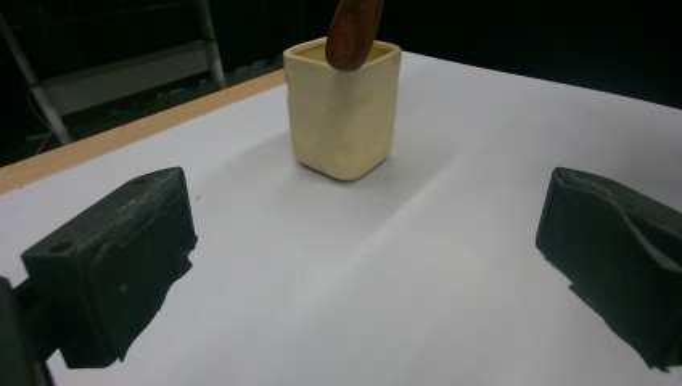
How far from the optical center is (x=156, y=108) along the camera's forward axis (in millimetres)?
1886

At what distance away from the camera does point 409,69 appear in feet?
1.91

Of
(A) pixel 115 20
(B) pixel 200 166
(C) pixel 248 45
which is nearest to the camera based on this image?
(B) pixel 200 166

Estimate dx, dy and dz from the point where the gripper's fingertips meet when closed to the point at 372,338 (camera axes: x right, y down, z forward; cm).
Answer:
(1.4, 9.2, 10.2)

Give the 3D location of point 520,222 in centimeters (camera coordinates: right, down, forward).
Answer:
(14.9, 2.4, 28.9)

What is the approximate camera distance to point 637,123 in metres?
0.42

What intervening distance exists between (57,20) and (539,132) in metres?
1.94

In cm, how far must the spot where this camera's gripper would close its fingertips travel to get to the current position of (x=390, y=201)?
20.8

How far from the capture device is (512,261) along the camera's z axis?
257 mm

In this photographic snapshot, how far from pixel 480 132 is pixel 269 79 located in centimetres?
36.0

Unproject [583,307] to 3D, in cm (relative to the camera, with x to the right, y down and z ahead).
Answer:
(15.8, 7.5, 22.6)

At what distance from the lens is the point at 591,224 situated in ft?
0.23

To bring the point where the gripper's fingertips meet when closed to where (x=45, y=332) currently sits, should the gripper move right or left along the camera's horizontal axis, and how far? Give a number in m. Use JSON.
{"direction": "left", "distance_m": 0.046}

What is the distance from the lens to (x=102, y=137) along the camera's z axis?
441mm

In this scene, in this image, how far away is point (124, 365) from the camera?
0.20m

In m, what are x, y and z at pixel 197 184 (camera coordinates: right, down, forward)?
(-0.138, -0.009, 0.332)

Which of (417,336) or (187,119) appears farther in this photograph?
(187,119)

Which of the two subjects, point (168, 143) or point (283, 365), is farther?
point (168, 143)

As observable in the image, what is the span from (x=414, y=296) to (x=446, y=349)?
1.54 inches

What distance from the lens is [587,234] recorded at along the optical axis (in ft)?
0.24

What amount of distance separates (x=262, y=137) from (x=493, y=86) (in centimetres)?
35.4

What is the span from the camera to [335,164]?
1.038 feet

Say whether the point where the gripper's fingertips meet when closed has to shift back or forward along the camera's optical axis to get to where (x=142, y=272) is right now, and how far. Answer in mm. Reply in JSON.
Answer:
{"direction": "back", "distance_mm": 48}

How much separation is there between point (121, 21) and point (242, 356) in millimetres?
1944

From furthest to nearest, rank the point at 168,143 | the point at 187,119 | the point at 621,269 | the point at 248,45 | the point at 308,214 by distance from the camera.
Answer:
the point at 248,45
the point at 187,119
the point at 168,143
the point at 308,214
the point at 621,269

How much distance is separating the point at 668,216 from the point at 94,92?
1852mm

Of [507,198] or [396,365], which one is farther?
[507,198]
